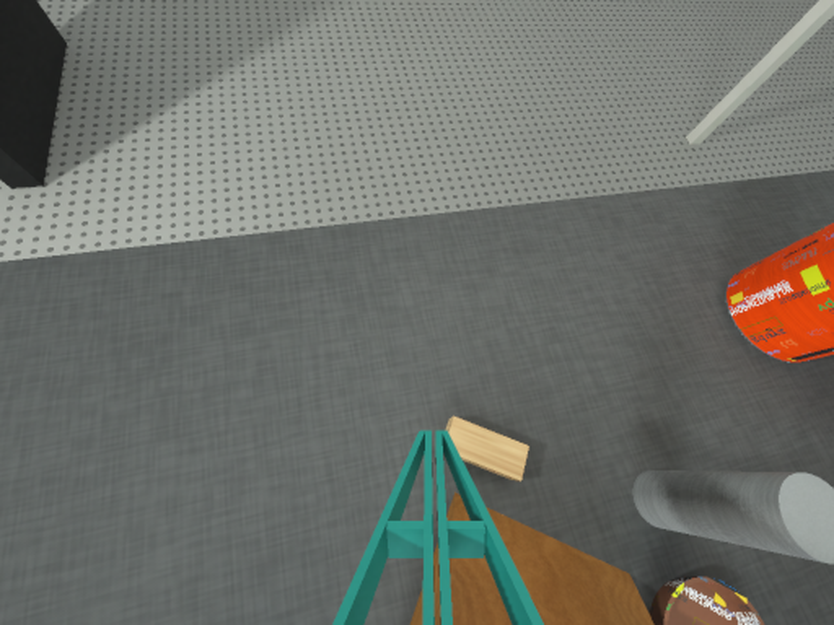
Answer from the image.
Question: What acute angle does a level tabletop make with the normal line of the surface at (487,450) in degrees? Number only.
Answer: 90

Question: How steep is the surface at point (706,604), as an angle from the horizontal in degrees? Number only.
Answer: 0

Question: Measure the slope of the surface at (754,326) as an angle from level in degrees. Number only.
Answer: 90

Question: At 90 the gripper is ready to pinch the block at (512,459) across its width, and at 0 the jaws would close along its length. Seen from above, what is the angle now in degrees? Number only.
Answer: 21

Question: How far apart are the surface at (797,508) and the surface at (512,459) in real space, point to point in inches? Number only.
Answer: 4.3

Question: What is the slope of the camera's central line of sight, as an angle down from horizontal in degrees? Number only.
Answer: 66

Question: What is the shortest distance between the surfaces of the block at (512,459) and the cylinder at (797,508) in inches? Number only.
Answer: 2.7

